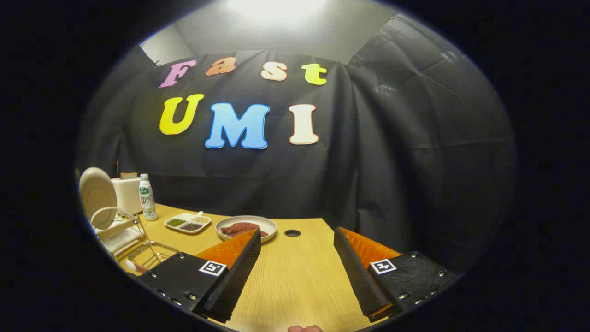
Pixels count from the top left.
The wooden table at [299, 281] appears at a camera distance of 21.0 centimeters.
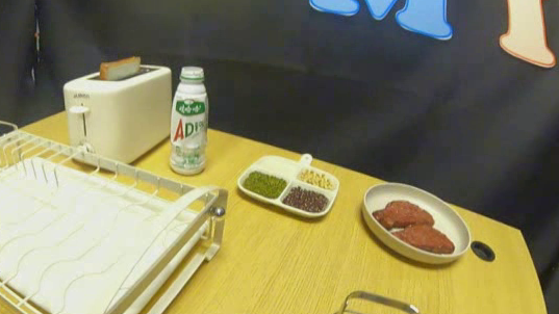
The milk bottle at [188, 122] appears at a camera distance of 50.5 centimeters.
